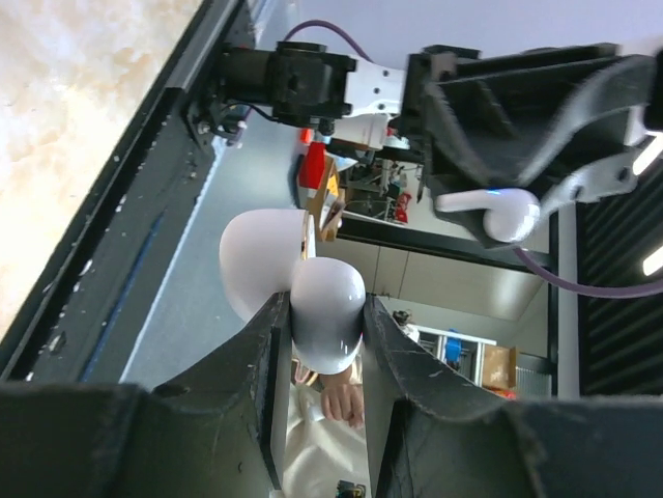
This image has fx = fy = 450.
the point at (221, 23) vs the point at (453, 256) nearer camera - the point at (221, 23)
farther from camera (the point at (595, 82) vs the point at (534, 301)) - the point at (534, 301)
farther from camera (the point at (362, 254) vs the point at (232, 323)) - the point at (362, 254)
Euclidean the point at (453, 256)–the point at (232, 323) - 14 feet
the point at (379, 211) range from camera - 17 feet
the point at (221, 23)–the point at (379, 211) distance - 16 feet
